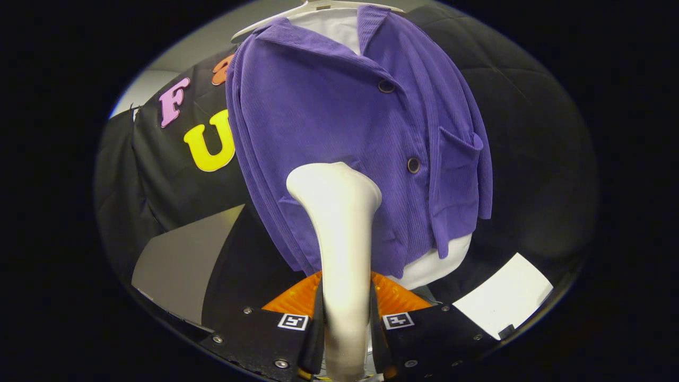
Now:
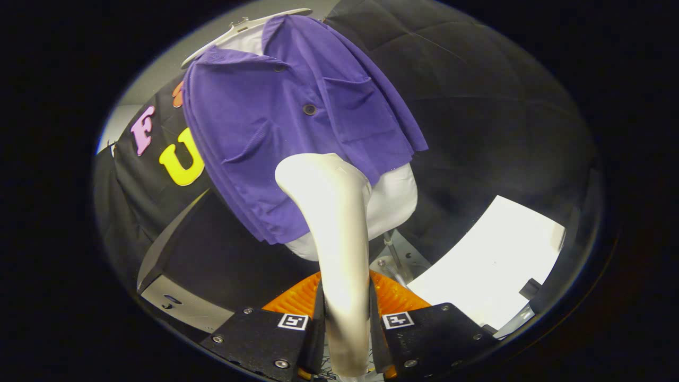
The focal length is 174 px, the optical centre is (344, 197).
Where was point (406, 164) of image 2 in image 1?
[470, 233]
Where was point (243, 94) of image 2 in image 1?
[328, 111]
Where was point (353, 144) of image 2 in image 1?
[440, 214]
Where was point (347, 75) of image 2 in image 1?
[459, 126]
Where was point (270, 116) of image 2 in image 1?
[361, 157]
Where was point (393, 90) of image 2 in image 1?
[488, 153]
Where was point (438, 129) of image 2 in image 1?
hidden
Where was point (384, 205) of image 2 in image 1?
[434, 267]
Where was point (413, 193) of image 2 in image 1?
[462, 257]
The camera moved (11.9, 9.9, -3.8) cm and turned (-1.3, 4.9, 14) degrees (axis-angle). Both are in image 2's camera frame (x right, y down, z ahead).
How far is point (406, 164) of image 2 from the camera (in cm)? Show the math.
In image 1: (470, 233)
Lens distortion: too large to triangulate
Estimated depth ≈ 35.5 cm
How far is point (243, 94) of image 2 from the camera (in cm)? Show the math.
In image 1: (328, 111)
Lens distortion: too large to triangulate
Estimated depth ≈ 22.4 cm
